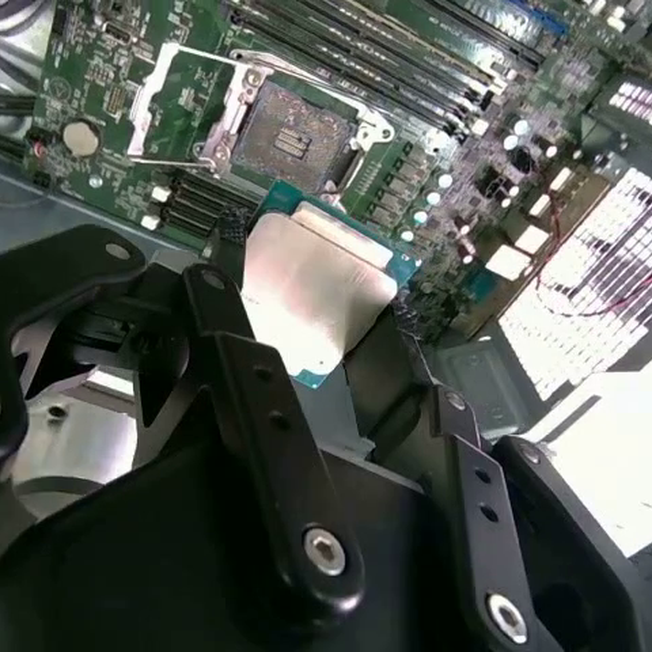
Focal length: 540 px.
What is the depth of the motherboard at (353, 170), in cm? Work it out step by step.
Physical size ~ 33.5 cm
Opposite edges: (27, 170), (587, 170)
Apparent size = 587 - 27 = 560 px
Distance from the camera = focal length * physical size / apparent size = 540 * 33.5 / 560 = 32.3 cm
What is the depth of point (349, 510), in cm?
7.9
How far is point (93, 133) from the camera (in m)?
0.311
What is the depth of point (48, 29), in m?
0.297
